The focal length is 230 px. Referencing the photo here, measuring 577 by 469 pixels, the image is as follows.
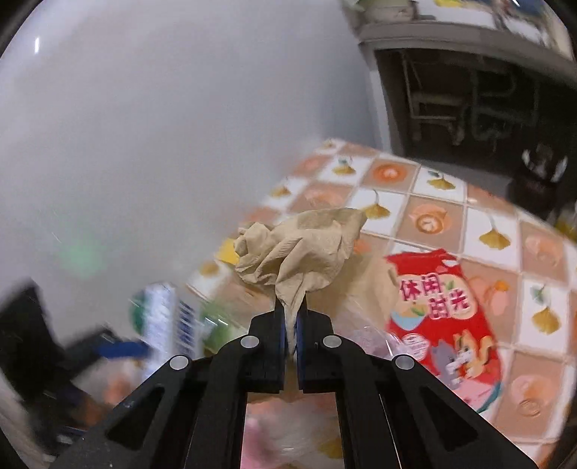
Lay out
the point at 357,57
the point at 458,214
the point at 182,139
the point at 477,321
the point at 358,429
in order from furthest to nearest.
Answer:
the point at 357,57 > the point at 182,139 > the point at 458,214 > the point at 477,321 > the point at 358,429

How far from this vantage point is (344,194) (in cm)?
39.5

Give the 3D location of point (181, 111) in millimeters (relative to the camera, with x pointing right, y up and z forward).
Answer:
(-171, 198, 305)

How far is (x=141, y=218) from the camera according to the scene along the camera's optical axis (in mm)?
303

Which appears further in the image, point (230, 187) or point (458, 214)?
point (230, 187)

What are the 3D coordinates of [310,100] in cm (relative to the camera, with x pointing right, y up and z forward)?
(5.5, 35.0, 53.5)

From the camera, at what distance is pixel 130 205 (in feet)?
0.931

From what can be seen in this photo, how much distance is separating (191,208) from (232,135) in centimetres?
15.3

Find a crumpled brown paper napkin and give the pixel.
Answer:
(303,252)

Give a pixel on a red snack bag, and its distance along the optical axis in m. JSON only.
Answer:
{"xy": [442, 316], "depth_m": 0.190}

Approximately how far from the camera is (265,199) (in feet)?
1.498

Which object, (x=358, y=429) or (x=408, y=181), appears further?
(x=408, y=181)

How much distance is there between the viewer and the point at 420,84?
94.8 centimetres

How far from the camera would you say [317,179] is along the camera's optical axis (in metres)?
0.449

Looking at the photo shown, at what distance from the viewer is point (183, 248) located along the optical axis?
37.6 cm

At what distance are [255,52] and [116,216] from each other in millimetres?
402

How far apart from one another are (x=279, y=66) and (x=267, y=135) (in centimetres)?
17.6

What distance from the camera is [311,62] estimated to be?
0.493 m

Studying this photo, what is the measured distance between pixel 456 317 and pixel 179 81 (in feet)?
1.612
